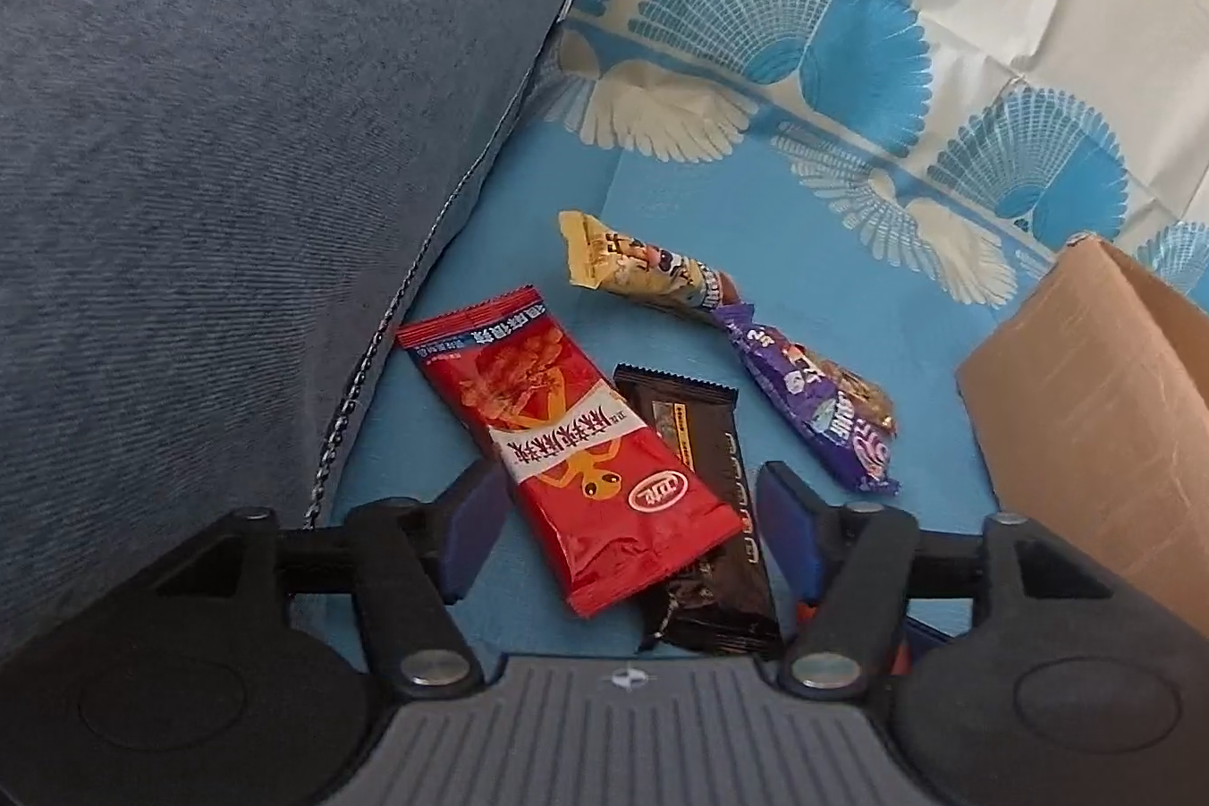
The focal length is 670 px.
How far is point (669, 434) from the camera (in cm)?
24.7
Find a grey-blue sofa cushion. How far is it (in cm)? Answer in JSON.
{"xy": [207, 119], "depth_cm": 8.6}
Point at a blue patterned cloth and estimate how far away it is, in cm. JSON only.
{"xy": [878, 289], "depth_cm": 43.3}
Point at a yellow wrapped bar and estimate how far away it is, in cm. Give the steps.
Location: (637, 271)
Edge pixels: (629, 299), (652, 246)
Apparent size = sqrt((652 - 629)^2 + (299 - 246)^2) = 58 px
True size: about 2.5 cm
Depth = focal length * true size / apparent size = 670 * 2.5 / 58 = 28.9 cm
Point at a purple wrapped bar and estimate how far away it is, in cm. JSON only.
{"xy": [811, 410], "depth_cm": 29.0}
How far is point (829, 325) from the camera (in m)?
0.38
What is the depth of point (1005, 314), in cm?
48.8
